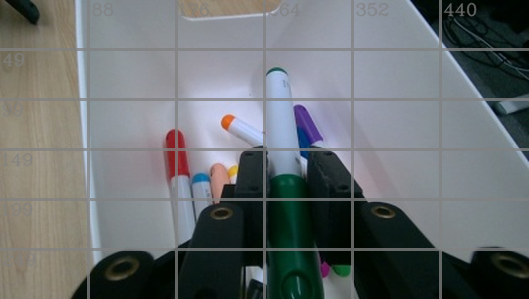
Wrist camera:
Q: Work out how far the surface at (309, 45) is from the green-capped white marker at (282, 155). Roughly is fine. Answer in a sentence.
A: The green-capped white marker at (282, 155) lies at a distance from the surface at (309, 45) of about 18 cm.
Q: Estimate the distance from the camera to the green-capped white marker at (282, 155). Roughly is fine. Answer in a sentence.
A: The depth of the green-capped white marker at (282, 155) is 10 cm.
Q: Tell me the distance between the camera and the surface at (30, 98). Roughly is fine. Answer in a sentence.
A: The surface at (30, 98) is at a depth of 25 cm.
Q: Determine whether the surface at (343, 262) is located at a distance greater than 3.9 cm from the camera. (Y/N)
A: Y
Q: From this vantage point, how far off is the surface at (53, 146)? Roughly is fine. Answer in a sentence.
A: The surface at (53, 146) is at a depth of 24 cm.
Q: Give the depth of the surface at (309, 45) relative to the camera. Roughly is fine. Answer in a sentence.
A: The estimated depth of the surface at (309, 45) from the camera is 25 cm.
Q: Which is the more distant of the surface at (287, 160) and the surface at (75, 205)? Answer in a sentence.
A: As for the surface at (287, 160) and the surface at (75, 205), the farther away is the surface at (75, 205).
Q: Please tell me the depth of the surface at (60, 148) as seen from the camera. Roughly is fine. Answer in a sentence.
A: The surface at (60, 148) is at a depth of 24 cm.
